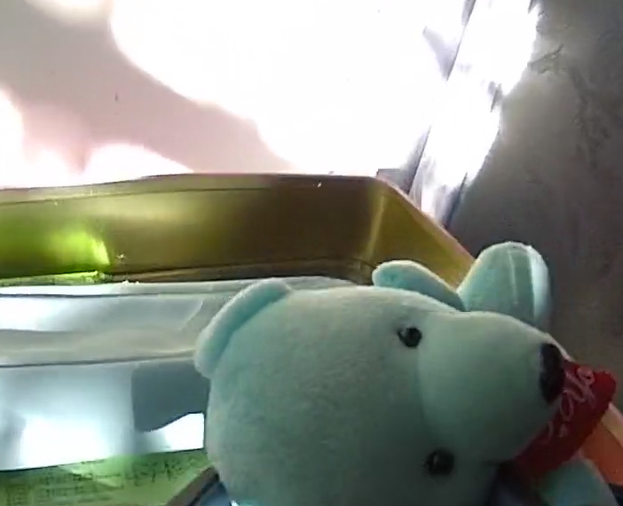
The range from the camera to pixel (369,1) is 0.465 m.
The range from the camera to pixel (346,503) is 0.108 m.
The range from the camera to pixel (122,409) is 0.197 m.
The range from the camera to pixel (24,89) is 0.322 m.
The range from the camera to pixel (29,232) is 0.307 m.
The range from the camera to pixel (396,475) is 0.109 m.
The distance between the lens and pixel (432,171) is 0.530 m.
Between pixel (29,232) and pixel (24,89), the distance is 0.079 m.
